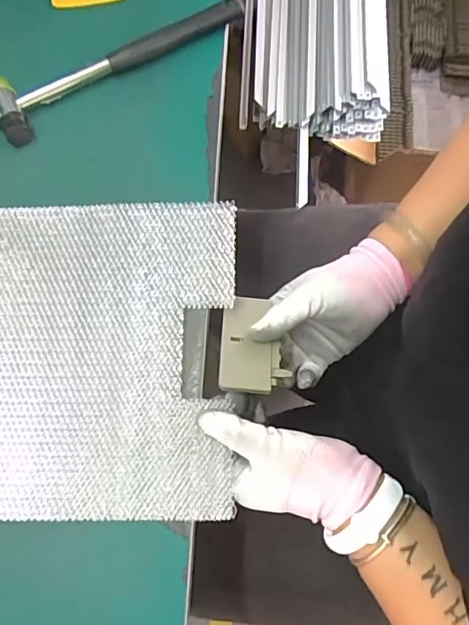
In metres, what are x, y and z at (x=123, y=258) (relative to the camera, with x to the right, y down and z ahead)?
(-0.091, -0.045, 0.419)

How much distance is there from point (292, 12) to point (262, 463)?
0.937 m

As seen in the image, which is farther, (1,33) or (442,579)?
(1,33)

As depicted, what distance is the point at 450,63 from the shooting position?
971 millimetres

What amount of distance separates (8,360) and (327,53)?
1.005m

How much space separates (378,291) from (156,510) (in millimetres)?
247

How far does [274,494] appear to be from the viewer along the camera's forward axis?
0.369m

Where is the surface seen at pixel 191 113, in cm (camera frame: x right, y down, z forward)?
(-4.1, -19.2, 48.9)

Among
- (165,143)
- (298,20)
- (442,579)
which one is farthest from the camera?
(298,20)

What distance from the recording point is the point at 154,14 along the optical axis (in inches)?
19.38

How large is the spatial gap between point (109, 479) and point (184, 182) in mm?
303

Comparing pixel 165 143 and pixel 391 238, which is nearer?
pixel 391 238

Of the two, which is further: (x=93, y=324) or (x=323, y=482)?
(x=93, y=324)

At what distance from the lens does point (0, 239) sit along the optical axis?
42.4 centimetres

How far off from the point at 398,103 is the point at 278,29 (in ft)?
0.952

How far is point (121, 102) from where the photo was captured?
472 mm

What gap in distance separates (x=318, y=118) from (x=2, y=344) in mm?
466

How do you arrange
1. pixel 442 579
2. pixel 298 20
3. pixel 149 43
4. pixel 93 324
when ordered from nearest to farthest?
pixel 442 579, pixel 93 324, pixel 149 43, pixel 298 20

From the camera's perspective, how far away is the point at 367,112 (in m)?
0.641

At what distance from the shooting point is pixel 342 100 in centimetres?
63.8

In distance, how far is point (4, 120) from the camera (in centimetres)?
43.8

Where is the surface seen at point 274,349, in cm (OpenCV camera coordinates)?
(3.3, 3.1, 41.1)

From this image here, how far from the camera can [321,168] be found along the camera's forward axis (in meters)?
1.178
